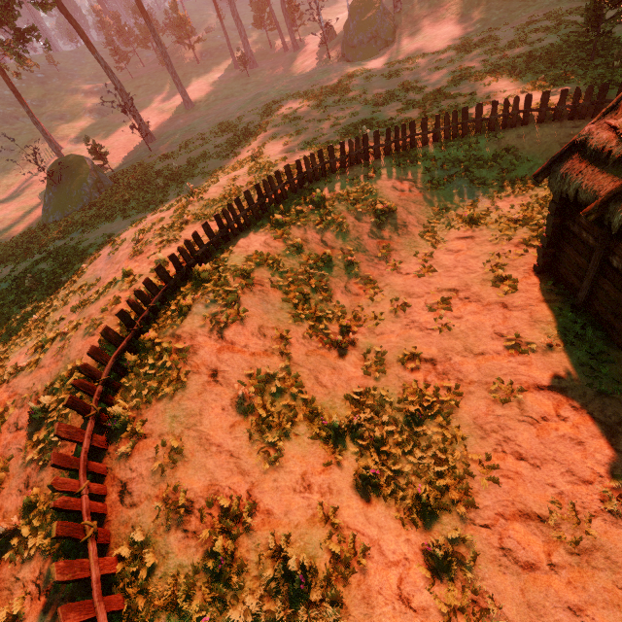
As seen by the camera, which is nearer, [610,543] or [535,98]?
[610,543]

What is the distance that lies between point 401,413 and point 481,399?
2.03 m

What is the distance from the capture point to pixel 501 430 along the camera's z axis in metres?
7.37

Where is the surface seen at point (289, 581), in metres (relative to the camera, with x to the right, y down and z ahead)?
(-0.39, 4.88, 5.61)

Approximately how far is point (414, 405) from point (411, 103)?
21519mm

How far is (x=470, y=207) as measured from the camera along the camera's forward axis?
13594 millimetres

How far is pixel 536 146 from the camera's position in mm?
13742

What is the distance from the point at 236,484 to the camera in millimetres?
6520

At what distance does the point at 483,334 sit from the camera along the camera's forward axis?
9.20 meters

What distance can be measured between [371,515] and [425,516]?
3.70 ft

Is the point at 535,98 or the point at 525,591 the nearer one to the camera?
the point at 525,591

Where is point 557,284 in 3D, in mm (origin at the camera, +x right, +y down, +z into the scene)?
(7551, -819, 9531)

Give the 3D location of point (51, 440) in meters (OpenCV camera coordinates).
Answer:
(-6.68, 3.34, 8.02)

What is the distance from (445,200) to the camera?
1430cm

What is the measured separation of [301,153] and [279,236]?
26.1ft

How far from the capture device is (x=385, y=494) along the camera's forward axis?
7.11m

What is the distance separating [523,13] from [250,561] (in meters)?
41.4

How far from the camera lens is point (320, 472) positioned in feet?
23.7

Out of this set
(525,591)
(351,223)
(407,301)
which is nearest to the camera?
(525,591)

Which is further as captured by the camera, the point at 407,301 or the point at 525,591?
the point at 407,301

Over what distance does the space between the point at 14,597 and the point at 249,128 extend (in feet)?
104

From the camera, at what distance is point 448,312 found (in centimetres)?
1014

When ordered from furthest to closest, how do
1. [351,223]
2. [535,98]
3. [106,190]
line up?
1. [106,190]
2. [535,98]
3. [351,223]
